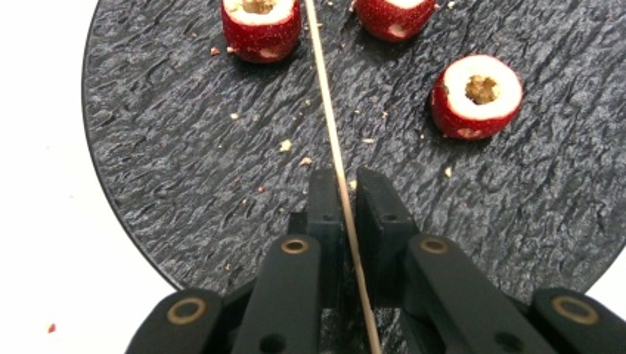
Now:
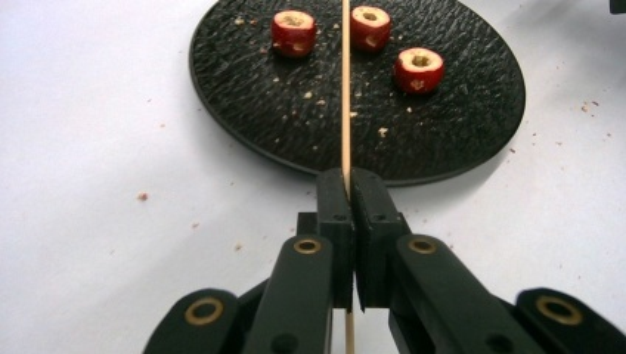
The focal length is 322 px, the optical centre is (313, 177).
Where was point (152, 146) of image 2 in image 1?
[56, 235]
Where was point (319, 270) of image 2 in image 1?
on the gripper
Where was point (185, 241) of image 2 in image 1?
out of view
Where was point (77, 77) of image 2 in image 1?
out of view
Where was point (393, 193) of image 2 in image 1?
hidden
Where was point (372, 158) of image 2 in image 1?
hidden
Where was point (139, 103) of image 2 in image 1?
[30, 152]
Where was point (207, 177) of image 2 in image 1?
[137, 291]
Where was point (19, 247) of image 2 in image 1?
out of view
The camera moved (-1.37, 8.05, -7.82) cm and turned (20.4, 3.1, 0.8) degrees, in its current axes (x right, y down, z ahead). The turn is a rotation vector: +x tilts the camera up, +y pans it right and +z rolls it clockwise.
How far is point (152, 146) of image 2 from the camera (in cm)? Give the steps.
In image 1: (56, 235)
Lens distortion: small
With the camera's turn undone = (56, 235) rotated by (-20.4, -3.1, -0.8) degrees = (-15, 379)
Disparity in y = 379 - 146 = 233 px
Pixels from centre = 379 - 177 = 202 px
Depth = (focal length × move down - pixels from centre × move ahead) / disparity = (322 × 8.05 - 202 × (-7.82)) / 233 = (2592.1 - (-1579.64)) / 233 = 4171.74 / 233 = 17.9 cm
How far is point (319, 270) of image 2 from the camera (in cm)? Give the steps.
In image 1: it moves with the camera, so can't triangulate
Depth ≈ 6.3 cm
